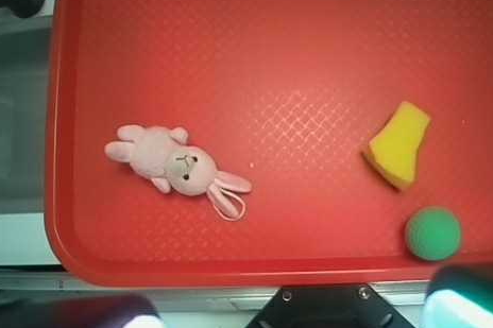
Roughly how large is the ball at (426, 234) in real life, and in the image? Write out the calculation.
Physical span ≈ 4.0 cm
Edges: (406, 234), (460, 234)
Span in pixels = 460 - 406 = 54 px
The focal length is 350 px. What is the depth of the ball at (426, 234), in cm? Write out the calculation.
Distance = focal length × physical span / span in pixels = 350 × 4.0 / 54 = 25.9 cm
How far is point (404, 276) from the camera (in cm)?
27.2
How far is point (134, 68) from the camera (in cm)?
29.3
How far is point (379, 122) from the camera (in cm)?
29.4
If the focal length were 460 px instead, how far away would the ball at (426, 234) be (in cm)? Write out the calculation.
Distance = focal length × physical span / span in pixels = 460 × 4.0 / 54 = 34.1 cm
